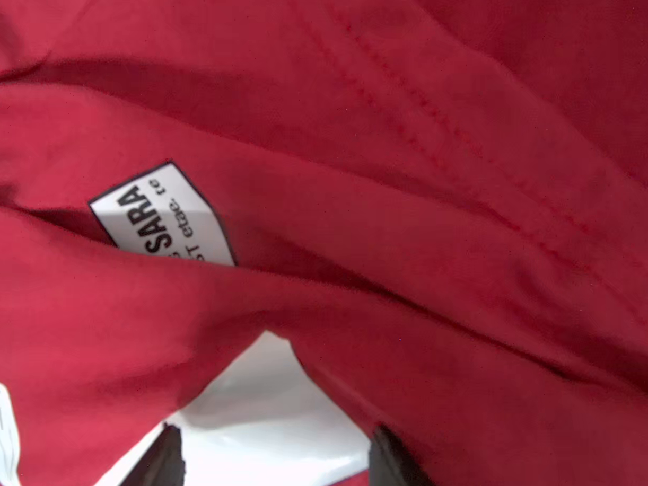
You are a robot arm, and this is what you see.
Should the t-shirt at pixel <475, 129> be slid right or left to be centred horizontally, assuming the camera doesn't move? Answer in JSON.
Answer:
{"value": "left"}
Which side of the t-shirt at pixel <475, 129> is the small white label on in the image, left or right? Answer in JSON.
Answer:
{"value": "left"}
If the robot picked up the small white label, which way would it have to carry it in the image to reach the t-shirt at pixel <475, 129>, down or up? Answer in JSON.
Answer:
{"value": "up"}
